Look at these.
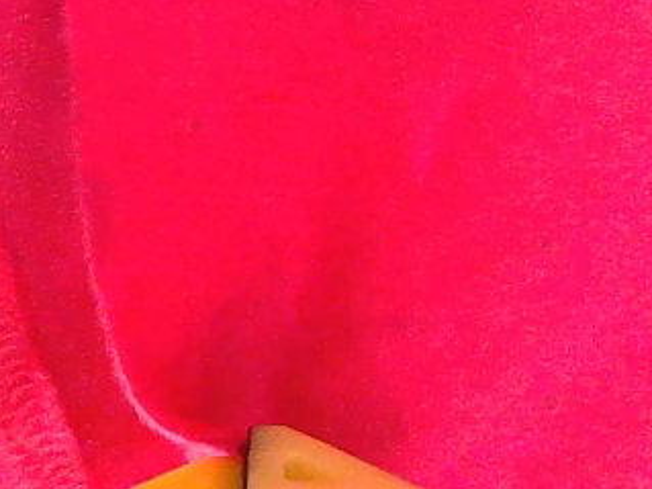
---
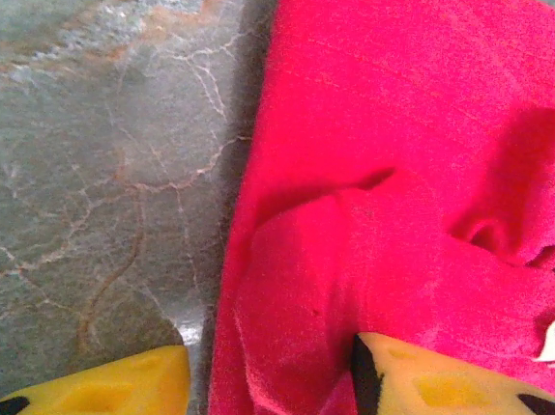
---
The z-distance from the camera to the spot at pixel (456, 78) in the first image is 9.3cm.
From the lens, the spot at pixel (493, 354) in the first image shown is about 10.7cm away.
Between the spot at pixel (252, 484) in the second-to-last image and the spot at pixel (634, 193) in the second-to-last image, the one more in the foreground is the spot at pixel (252, 484) in the second-to-last image.
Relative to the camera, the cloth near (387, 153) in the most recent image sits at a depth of 10.2cm.
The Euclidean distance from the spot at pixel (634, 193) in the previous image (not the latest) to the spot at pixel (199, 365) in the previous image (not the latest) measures 5.7cm.
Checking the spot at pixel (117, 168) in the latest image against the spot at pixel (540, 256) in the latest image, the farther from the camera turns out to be the spot at pixel (540, 256) in the latest image.
